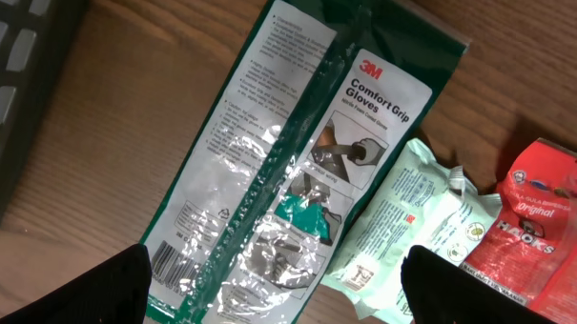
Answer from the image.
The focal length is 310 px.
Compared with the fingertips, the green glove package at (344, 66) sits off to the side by 49 mm right.
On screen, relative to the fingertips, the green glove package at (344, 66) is higher.
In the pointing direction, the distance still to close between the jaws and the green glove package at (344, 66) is 145 mm.
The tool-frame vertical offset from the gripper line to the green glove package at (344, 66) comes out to 32 mm up.
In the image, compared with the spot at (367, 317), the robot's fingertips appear higher.
